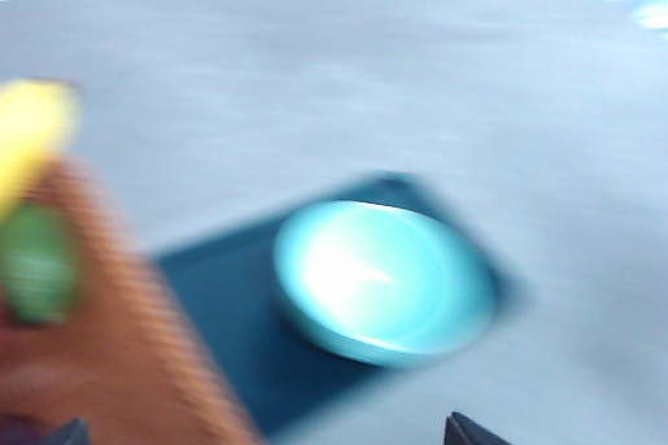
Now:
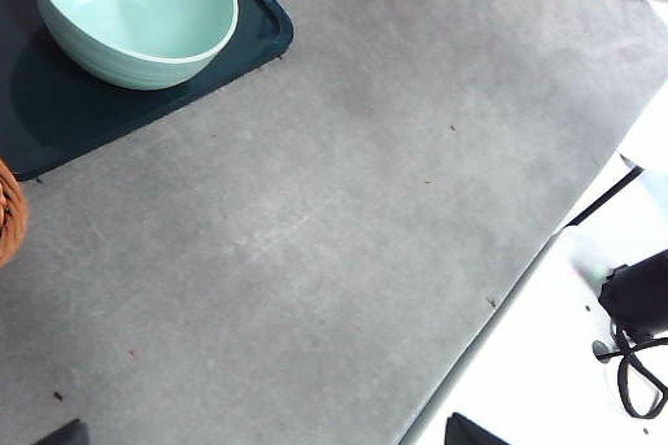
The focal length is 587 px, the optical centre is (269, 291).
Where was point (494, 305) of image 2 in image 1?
out of view
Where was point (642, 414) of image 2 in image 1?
out of view
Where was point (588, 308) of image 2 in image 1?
out of view
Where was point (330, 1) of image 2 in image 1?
[563, 259]
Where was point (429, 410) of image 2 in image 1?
out of view
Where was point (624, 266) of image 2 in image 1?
out of view
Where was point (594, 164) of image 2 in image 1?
out of view
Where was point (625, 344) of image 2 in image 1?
out of view
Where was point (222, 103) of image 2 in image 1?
[459, 370]
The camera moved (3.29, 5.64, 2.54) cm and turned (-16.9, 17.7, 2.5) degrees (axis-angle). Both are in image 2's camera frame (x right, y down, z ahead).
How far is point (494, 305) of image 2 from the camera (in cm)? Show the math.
Same point in image 1: out of view, so can't triangulate
Depth ≈ 44.9 cm
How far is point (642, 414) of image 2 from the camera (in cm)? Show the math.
Same point in image 1: out of view, so can't triangulate
Depth ≈ 47.2 cm
